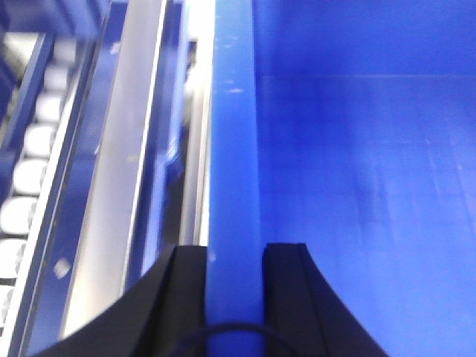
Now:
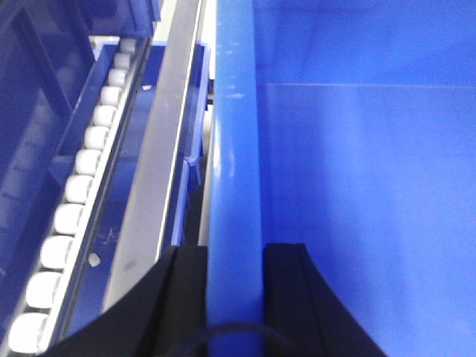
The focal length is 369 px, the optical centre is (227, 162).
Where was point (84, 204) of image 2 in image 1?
[44, 203]
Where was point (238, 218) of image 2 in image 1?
moved
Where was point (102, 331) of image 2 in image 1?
on the gripper
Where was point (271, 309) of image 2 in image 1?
on the gripper
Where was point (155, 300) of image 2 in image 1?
on the gripper
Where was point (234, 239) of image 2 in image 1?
moved
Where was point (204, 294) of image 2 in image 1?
on the gripper
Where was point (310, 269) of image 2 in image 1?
on the gripper
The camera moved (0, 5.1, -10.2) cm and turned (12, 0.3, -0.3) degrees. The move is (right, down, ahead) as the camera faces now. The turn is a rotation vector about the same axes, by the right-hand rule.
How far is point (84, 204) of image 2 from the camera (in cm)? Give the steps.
Same point in image 1: (44, 203)
Lens distortion: small
Without the rotation = (44, 203) rotated by (-12, -0.3, 0.3) degrees = (32, 284)
Parallax in y = 284 − 204 = 80 px
Pixels from centre = 284 − 162 = 122 px
Depth = (focal length × move down − pixels from centre × move ahead) ÷ parallax = (369 × 5.1 − 122 × (-10.2)) ÷ 80 = (1881.9 − (-1244.4)) ÷ 80 = 3126.3 ÷ 80 = 39.1 cm
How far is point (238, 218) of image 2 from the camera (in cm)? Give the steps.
Same point in image 1: it moved, so can't triangulate
Depth by eye ≈ 10.8 cm
